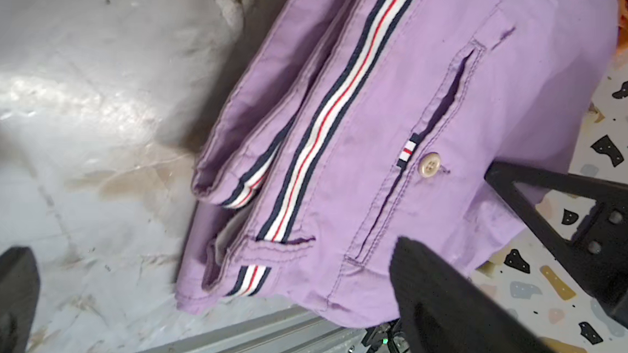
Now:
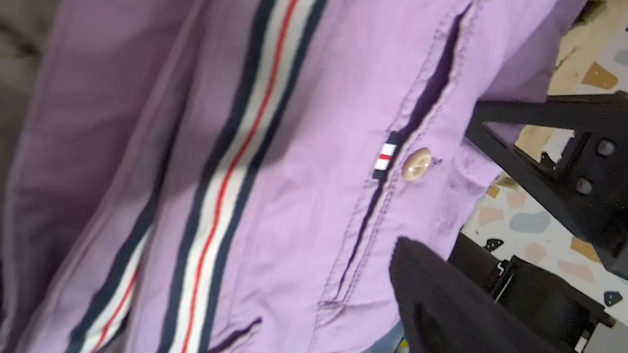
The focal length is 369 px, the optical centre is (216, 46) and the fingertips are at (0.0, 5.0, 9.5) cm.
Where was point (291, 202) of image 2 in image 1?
[350, 152]
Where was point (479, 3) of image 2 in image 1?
[479, 52]
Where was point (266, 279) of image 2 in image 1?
[324, 207]
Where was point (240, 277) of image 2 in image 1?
[314, 194]
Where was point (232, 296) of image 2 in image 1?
[307, 206]
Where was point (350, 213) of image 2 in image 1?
[378, 188]
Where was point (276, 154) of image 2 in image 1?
[354, 108]
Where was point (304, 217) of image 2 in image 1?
[352, 171]
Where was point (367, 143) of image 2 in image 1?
[397, 134]
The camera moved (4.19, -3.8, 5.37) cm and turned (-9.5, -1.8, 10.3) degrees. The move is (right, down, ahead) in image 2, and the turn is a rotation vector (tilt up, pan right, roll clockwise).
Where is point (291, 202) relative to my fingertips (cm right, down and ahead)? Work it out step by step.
Match in image 1: (350, 152)
Lens distortion: small
Without the rotation = (350, 152) rotated by (9.5, 1.8, -10.3) degrees = (371, 63)
Parallax in y = 63 - 202 = -139 px
Pixels from centre = 63 - 46 = 17 px
Depth = (focal length × move down - pixels from centre × move ahead) / parallax = (369 × (-3.8) - 17 × 5.37) / (-139) = (-1402.2 - 91.29) / (-139) = -1493.49 / (-139) = 10.7 cm
Right of the camera ≈ 2.2 cm
Down from the camera ≈ 4.2 cm
Offset = (right, down, depth) - fingertips = (2.2, 4.2, 10.7) - (0.0, 5.0, 9.5) = (2.2, -0.8, 1.2) cm
Between the fingers? maybe
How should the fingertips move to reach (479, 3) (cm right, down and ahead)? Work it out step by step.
Match in image 1: (479, 52)
Lens distortion: small
Without the rotation = (479, 52) rotated by (9.5, 1.8, -10.3) degrees = (494, -61)
Parallax in y = -61 - 3 = -64 px
Pixels from centre = -61 - 46 = -107 px
Depth = (focal length × move down - pixels from centre × move ahead) / parallax = (369 × (-3.8) - (-107) × 5.37) / (-64) = (-1402.2 - (-574.59)) / (-64) = -827.61 / (-64) = 12.9 cm
Right of the camera = (x - centre x) × depth / focal length = (479 - 216) × 12.9 / 369 = 9.2 cm
Down from the camera = (y - centre y) × depth / focal length = (3 - 46) × 12.9 / 369 = -1.5 cm
Offset = (right, down, depth) - fingertips = (9.2, -1.5, 12.9) - (0.0, 5.0, 9.5) = (9.2, -6.5, 3.4) cm
Between the fingers? no
